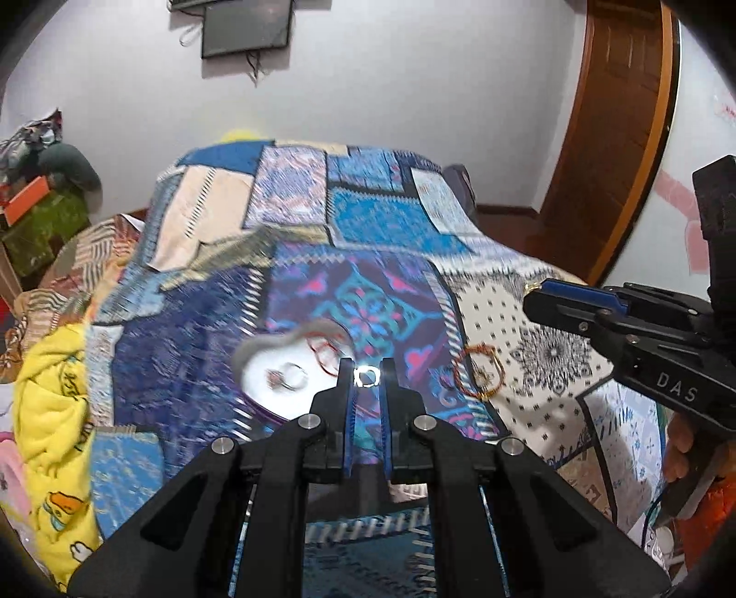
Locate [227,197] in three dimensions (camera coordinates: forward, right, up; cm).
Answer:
(50.0, -28.9, 20.2)

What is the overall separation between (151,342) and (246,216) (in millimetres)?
339

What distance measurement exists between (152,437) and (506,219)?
214.1 cm

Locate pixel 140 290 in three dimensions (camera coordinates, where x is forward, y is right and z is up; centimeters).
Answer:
(28.3, -30.3, 0.9)

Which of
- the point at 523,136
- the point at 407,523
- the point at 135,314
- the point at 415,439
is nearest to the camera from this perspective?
the point at 415,439

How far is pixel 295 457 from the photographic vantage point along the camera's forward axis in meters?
0.06

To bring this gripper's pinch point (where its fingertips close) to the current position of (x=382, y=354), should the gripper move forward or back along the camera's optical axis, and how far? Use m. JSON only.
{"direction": "forward", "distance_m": 0.117}

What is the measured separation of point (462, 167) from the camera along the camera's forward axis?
1424mm

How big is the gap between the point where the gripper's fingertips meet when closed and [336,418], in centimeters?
4.9

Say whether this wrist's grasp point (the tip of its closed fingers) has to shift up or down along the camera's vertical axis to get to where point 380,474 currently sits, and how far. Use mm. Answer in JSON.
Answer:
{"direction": "down", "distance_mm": 89}

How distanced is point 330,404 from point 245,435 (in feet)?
0.44

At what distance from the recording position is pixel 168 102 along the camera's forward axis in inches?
31.80

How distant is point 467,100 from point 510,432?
163.0cm

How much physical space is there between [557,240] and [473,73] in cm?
128.3

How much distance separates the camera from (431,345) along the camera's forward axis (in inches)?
10.30

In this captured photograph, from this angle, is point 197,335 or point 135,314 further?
point 135,314

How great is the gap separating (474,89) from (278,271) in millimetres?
1578

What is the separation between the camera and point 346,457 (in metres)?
0.07

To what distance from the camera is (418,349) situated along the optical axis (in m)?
0.26

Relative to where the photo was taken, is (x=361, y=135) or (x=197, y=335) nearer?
(x=197, y=335)

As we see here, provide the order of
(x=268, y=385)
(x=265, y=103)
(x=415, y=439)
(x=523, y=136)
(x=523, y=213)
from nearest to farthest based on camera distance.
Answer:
(x=415, y=439)
(x=268, y=385)
(x=265, y=103)
(x=523, y=136)
(x=523, y=213)

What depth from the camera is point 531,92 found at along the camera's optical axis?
121.6 centimetres

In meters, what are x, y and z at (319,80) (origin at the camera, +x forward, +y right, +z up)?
(1.001, -0.228, 0.987)

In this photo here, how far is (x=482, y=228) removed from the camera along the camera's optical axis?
1661mm

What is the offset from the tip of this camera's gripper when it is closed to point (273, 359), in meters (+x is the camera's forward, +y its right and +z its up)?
(0.076, -0.074, -0.014)

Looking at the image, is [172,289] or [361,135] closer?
[172,289]

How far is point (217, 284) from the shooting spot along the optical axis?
0.26 metres
